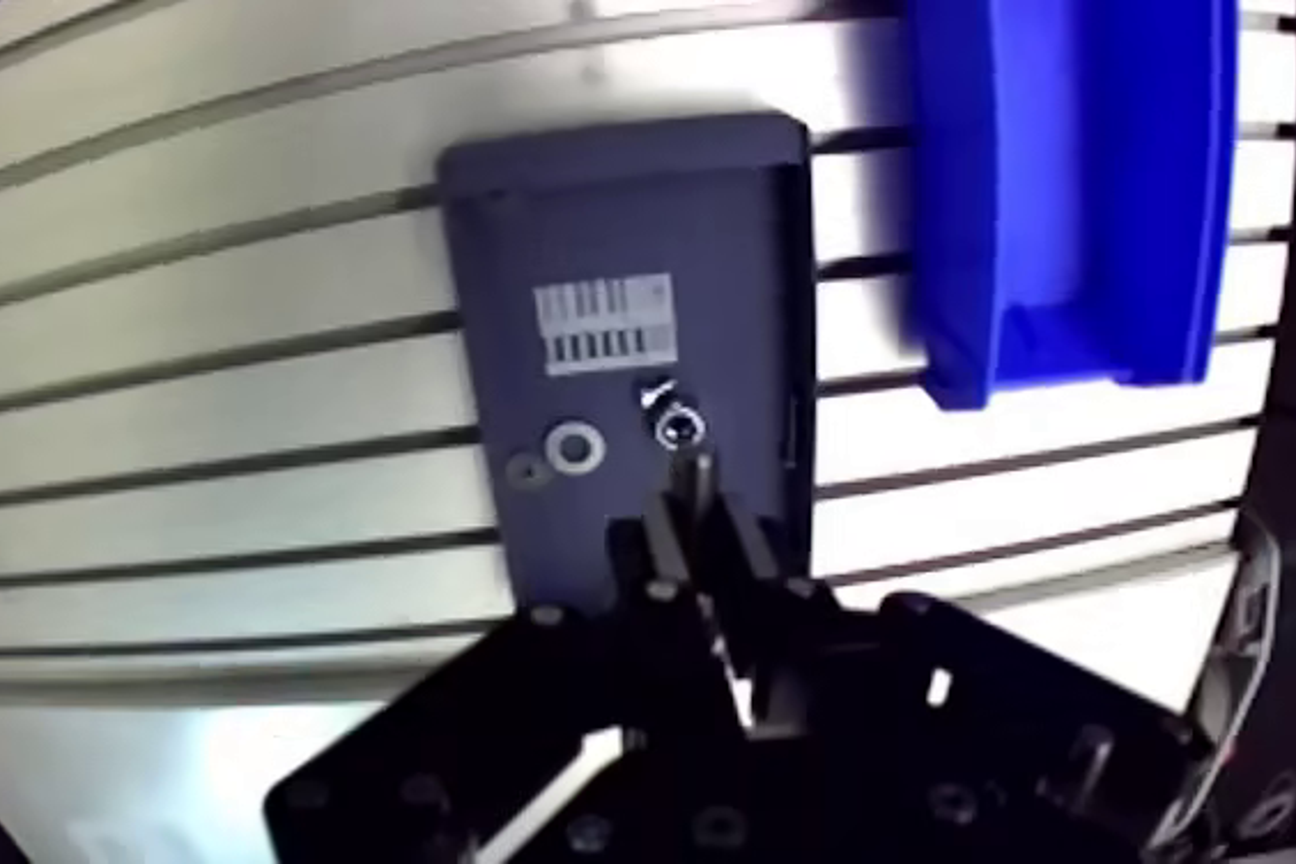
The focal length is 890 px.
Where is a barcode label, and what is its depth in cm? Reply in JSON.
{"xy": [603, 322], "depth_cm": 32.9}
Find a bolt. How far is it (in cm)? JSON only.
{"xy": [676, 421], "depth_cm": 34.3}
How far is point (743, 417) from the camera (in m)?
0.347
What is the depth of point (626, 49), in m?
0.286
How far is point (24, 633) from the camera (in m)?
0.427
